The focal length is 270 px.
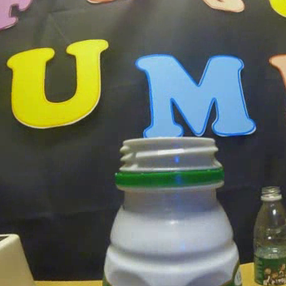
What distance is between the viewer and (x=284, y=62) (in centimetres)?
78.6

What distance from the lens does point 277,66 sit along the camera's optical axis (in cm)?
78.0

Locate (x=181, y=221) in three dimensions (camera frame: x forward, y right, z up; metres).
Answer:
(0.084, 0.012, -0.029)

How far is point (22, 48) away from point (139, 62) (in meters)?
0.359

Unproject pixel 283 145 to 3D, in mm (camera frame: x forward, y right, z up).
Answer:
(726, 406, 3)

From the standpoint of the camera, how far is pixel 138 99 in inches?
28.32

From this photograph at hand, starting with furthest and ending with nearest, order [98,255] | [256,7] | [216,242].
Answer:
[256,7] → [98,255] → [216,242]

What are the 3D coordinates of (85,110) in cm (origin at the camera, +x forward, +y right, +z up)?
(69.9, -14.8, 9.8)

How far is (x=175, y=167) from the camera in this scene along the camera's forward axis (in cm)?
8.9

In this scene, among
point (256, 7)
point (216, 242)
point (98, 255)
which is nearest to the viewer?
point (216, 242)

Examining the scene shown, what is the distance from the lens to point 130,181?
89 mm

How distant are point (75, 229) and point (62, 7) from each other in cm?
79.0

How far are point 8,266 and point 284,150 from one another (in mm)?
761

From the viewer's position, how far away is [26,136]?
66.8 cm

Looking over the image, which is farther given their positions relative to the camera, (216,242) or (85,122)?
(85,122)

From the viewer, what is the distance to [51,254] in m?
0.609

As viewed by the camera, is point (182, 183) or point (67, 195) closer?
point (182, 183)

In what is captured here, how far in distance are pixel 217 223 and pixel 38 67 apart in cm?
76.0

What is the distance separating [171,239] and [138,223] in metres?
0.013

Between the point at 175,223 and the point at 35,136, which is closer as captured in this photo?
the point at 175,223

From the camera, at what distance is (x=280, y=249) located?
0.286 meters

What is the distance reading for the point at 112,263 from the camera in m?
0.086

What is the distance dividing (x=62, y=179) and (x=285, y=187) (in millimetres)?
615
